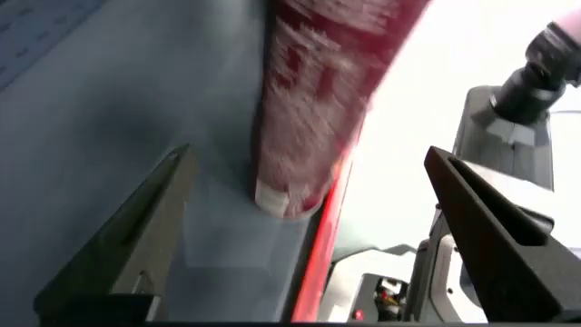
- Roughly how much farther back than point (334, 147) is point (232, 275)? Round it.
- 2 inches
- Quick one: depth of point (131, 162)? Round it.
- 9 inches
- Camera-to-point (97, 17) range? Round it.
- 12 inches
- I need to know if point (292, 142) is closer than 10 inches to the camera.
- yep
